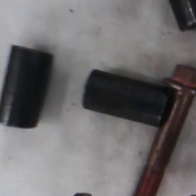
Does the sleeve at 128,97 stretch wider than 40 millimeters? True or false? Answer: False.
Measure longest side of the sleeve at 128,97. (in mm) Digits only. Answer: 36
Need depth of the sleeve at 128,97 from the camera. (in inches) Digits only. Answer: 5.0
